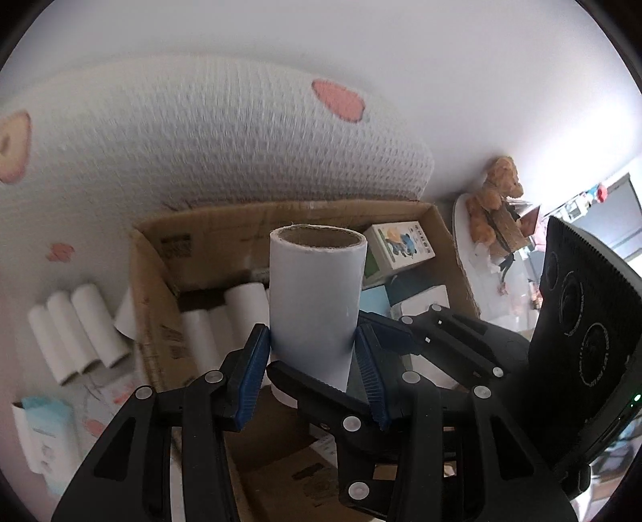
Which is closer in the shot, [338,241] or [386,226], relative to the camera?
[338,241]

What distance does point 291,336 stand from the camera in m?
0.106

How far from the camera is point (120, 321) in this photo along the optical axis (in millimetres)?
210

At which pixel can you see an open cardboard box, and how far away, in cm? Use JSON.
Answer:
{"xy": [149, 281], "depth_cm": 12.5}

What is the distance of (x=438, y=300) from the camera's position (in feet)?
0.854

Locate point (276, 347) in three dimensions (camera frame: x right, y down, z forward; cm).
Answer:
(-2.0, 3.8, 11.3)

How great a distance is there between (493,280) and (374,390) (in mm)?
695

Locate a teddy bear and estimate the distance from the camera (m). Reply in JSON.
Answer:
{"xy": [494, 193], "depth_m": 0.514}

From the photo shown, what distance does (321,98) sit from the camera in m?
0.166

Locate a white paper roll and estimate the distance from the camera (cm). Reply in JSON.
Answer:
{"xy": [317, 305], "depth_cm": 9.9}

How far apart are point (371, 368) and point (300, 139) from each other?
159 millimetres

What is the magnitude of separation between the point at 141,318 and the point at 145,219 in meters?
0.059

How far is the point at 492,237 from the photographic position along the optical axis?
1.746 ft

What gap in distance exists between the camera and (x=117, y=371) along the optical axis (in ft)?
0.673

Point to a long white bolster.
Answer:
(201,137)

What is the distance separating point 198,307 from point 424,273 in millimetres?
260

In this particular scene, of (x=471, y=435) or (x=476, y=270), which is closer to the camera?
(x=471, y=435)

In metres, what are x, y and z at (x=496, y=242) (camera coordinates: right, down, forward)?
(0.482, -0.069, 0.542)

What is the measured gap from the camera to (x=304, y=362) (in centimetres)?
10.8

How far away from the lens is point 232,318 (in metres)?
0.244
